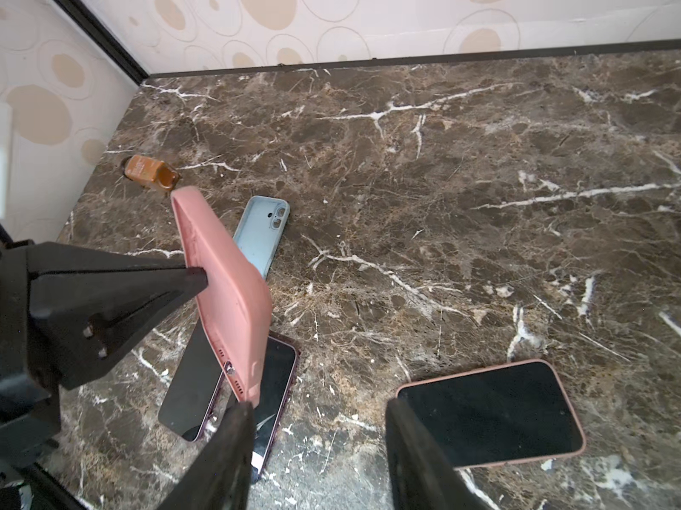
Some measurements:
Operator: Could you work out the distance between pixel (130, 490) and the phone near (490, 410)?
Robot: Roughly 0.441 meters.
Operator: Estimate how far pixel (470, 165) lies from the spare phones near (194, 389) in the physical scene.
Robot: Best guess: 0.449 meters.
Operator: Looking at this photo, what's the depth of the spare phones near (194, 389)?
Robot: Estimated at 0.364 meters.
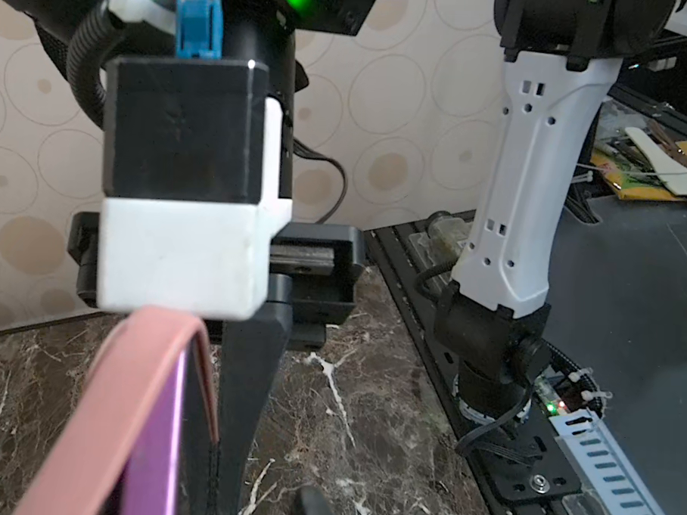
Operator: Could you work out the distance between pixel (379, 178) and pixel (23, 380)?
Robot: Roughly 0.575 meters.
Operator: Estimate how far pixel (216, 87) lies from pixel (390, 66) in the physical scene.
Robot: Best guess: 0.646 meters.
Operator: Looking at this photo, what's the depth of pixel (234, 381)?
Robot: Estimated at 0.157 meters.
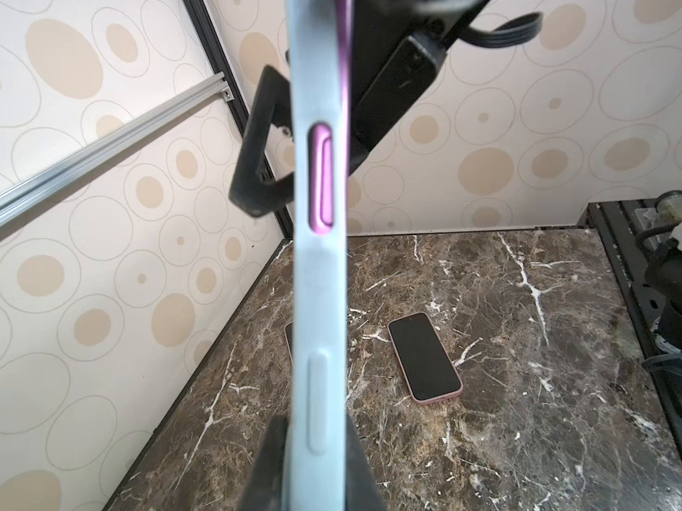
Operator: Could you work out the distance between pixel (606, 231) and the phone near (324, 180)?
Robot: Roughly 0.739 meters.
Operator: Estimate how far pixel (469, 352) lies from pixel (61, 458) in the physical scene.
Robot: Best guess: 0.657 meters.
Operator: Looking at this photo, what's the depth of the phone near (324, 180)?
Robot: Estimated at 0.063 meters.
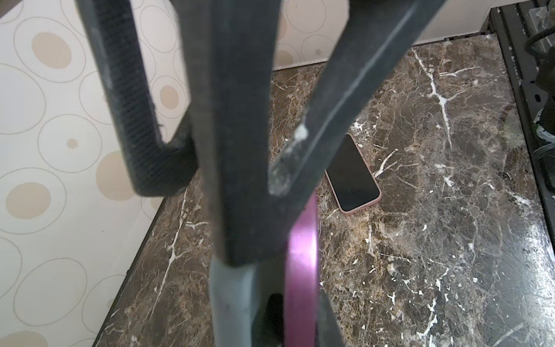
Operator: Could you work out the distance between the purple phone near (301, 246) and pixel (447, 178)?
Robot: Roughly 0.427 meters.
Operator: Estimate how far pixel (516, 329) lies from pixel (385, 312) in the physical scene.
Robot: Best guess: 0.143 meters.
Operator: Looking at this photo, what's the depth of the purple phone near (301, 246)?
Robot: Estimated at 0.065 meters.
